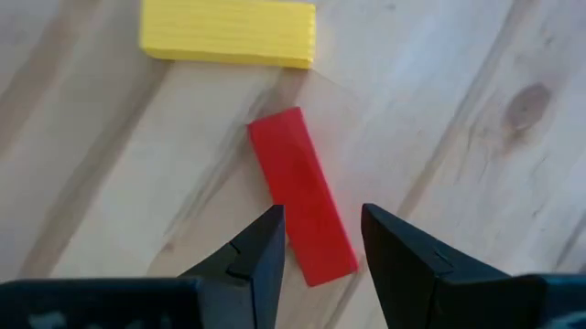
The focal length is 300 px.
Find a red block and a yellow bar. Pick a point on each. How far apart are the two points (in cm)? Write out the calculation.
Red block: pixel (279, 135), depth ≈ 13.2 cm
Yellow bar: pixel (226, 31), depth ≈ 12.7 cm
Difference in the image plane ≈ 5.0 cm
Depth difference = 13.2 - 12.7 = 0.5 cm
Distance = √(difference in the image plane² + depth difference²) = √(5.0² + 0.5²) = 5.0 cm
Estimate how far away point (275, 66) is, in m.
0.141
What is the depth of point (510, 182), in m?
0.147
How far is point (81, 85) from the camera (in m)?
0.138
